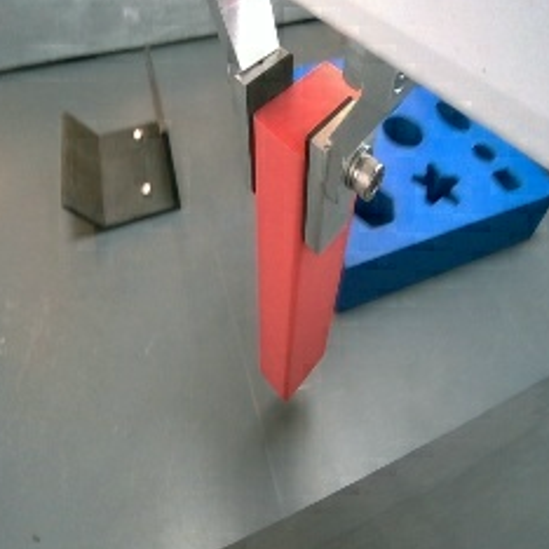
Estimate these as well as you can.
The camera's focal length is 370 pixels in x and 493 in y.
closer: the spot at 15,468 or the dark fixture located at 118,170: spot at 15,468
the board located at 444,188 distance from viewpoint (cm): 35.7
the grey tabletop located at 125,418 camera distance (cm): 28.2
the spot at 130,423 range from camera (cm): 28.0
